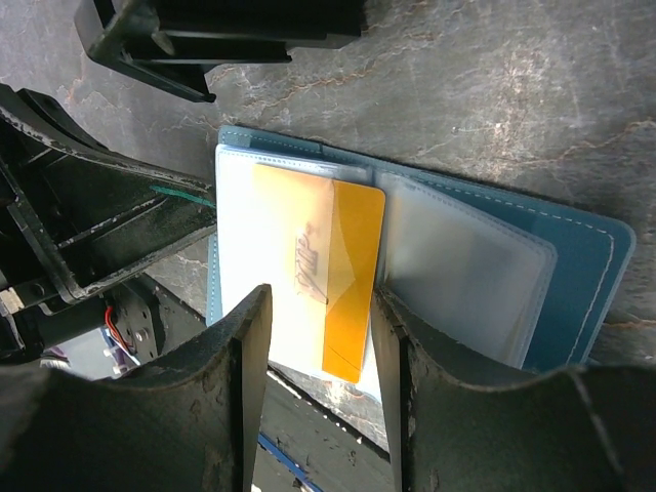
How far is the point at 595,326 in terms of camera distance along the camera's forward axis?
108mm

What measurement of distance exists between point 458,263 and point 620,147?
0.052 metres

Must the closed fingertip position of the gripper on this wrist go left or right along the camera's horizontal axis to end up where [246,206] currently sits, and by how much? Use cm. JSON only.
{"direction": "left", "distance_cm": 3.1}

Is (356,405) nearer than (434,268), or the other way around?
(434,268)

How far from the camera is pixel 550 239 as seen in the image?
0.109 m

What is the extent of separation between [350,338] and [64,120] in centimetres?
17.2

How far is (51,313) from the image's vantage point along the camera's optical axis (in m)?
0.175

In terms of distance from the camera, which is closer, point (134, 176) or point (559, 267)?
point (559, 267)

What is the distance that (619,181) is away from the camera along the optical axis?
9.6cm

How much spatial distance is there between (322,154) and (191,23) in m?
0.082

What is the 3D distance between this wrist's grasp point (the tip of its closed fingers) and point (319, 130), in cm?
6.2

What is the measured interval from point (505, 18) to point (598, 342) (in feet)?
0.296

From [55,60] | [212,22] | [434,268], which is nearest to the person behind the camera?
[212,22]

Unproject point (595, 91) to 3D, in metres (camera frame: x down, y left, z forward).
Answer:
(-0.037, -0.063, 0.094)

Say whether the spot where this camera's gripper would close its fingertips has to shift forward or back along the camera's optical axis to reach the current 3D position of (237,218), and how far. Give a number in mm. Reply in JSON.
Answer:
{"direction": "forward", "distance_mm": 23}

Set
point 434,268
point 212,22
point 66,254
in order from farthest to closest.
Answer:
point 66,254 > point 434,268 > point 212,22

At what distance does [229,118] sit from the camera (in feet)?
0.612

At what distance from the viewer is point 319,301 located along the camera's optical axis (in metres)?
0.163

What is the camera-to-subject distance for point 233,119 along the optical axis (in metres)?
0.184

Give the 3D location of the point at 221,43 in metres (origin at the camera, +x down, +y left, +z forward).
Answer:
(-0.048, 0.024, 0.094)

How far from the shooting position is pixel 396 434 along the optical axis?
0.096 meters

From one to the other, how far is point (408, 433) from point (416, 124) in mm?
89

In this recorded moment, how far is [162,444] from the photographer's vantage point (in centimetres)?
5.4

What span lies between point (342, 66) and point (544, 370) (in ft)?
0.386

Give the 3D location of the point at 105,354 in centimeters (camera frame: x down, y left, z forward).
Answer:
(11.6, 24.1, 43.4)

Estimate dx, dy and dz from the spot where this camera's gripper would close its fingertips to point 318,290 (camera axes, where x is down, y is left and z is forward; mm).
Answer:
(0, 1, 13)

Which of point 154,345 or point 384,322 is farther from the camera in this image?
point 154,345
